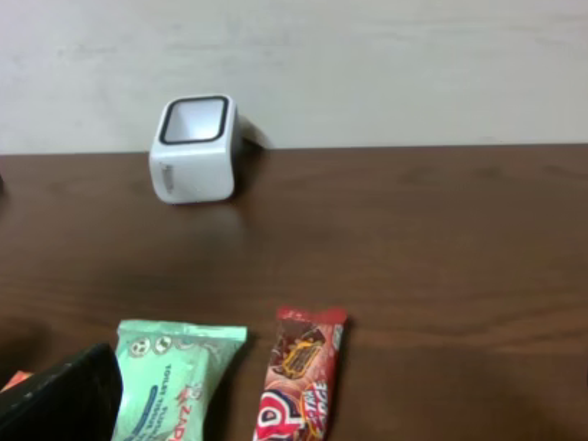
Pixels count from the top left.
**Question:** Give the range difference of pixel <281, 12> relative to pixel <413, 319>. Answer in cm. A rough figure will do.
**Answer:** 20 centimeters, approximately.

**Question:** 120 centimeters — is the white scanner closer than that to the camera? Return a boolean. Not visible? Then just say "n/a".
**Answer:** true

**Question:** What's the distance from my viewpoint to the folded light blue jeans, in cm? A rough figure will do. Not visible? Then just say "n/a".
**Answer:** n/a

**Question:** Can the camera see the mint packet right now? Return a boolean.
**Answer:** true

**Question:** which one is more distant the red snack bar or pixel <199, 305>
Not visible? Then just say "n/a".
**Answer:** Pixel <199, 305> lies farther out.

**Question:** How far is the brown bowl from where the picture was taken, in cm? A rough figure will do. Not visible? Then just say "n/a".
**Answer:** n/a

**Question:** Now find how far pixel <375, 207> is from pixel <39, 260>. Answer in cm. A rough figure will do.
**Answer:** That's roughly 32 centimeters.

